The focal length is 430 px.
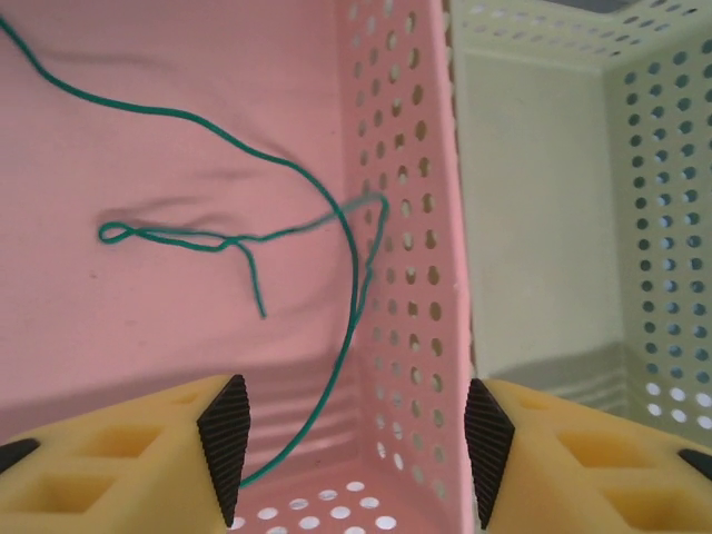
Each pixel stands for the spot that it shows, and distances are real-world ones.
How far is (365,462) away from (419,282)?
11.0 cm

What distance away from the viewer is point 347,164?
0.23 m

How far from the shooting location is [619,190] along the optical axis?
31.6 cm

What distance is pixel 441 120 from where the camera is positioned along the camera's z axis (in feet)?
0.55

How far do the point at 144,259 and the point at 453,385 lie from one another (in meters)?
0.14

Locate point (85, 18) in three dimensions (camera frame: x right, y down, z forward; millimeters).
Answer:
(-116, -106, 184)

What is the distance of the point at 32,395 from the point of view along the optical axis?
176 mm

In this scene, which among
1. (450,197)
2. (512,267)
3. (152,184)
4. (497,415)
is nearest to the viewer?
(497,415)

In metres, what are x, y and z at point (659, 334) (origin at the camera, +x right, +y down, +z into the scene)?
(0.215, 0.048, 0.302)

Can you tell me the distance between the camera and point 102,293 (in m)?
0.19

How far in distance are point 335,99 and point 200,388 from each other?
18.6cm

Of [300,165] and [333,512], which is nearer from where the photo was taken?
[333,512]

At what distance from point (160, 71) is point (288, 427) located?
0.18 meters

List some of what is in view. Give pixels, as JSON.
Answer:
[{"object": "green cable", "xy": [225, 135]}]

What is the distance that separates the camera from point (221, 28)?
208 mm

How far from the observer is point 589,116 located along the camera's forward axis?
0.31 metres

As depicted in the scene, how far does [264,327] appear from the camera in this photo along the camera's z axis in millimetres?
214

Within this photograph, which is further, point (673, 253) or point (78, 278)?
point (673, 253)
